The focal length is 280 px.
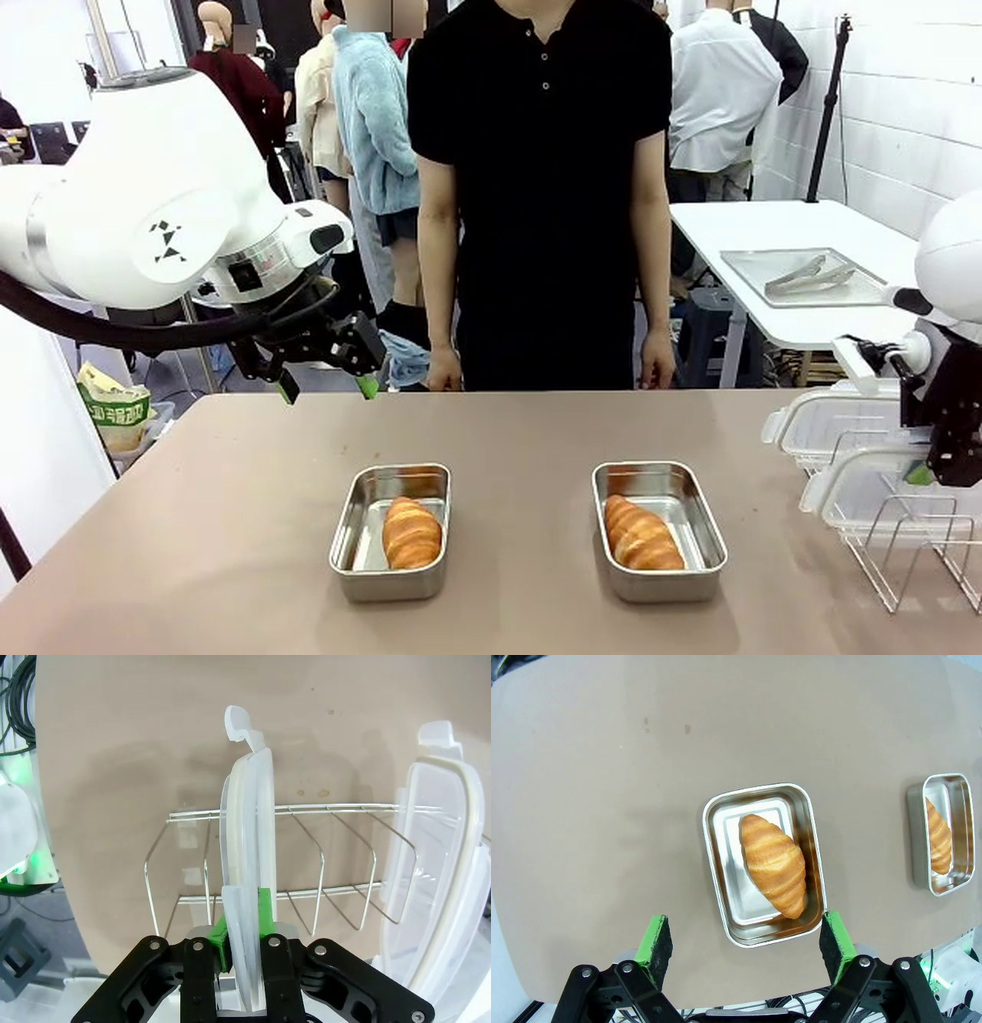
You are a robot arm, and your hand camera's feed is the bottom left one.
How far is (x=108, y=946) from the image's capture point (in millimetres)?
303

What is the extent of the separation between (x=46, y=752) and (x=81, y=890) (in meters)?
0.154

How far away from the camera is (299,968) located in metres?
0.097

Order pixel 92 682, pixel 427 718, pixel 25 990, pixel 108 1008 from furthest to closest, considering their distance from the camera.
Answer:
pixel 25 990 → pixel 427 718 → pixel 92 682 → pixel 108 1008

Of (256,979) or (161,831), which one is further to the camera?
(161,831)

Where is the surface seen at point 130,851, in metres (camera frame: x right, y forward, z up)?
(-0.115, 0.263, -0.007)

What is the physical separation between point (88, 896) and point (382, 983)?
0.300m

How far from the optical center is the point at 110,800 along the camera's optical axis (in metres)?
0.244

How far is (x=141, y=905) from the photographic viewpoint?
0.286 m

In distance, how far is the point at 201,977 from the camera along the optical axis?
0.279 feet

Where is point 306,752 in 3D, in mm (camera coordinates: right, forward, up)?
(55, 242, 84)

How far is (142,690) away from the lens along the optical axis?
21.2cm

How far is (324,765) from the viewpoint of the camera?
24.7 cm

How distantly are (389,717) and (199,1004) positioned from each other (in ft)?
0.934

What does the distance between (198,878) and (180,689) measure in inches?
7.17

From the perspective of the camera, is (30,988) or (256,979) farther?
(30,988)

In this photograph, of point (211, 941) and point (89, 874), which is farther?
point (89, 874)

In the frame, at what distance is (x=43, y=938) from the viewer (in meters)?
1.303

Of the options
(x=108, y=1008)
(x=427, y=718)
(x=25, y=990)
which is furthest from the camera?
(x=25, y=990)

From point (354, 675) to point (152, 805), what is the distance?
230mm

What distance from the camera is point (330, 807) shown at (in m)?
0.263

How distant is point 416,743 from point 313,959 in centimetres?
26.2

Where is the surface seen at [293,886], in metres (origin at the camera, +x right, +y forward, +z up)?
(0.050, 0.289, -0.045)
